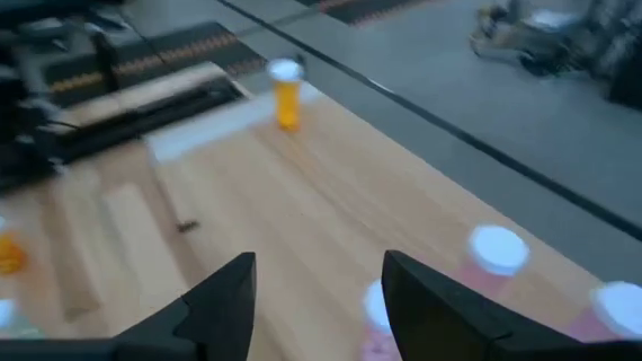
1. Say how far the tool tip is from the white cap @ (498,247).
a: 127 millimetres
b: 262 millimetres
a
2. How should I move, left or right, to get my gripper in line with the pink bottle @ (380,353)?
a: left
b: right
b
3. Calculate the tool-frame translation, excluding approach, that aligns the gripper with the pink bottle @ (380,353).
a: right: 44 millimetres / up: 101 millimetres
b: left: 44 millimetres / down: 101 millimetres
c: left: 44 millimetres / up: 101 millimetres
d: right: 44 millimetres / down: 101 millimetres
d
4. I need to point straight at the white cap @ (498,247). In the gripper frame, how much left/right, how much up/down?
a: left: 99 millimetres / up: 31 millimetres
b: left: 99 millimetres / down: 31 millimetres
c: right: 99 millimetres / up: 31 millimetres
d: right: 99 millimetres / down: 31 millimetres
d
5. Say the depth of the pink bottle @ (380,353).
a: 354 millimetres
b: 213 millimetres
b
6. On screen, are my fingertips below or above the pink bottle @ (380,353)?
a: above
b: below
a
